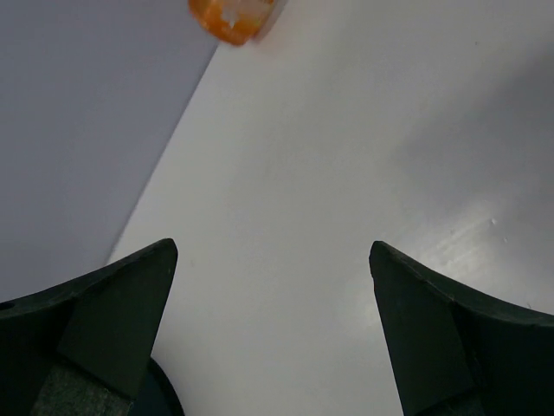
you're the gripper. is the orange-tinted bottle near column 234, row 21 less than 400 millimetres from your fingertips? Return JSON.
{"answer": true}

